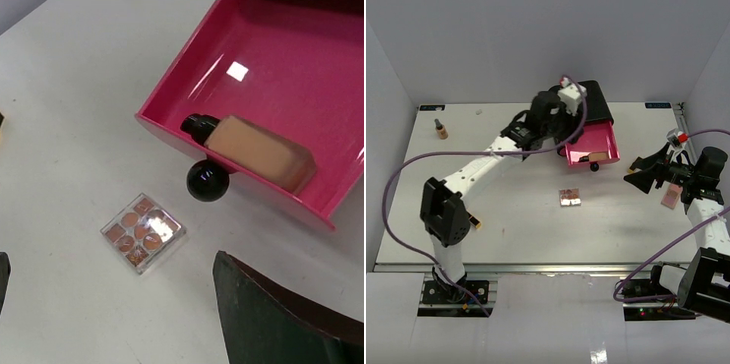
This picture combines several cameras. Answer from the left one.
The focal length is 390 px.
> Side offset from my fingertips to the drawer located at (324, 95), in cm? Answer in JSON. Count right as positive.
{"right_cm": 14.5}
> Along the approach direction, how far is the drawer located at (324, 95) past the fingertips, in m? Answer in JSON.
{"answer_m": 0.158}
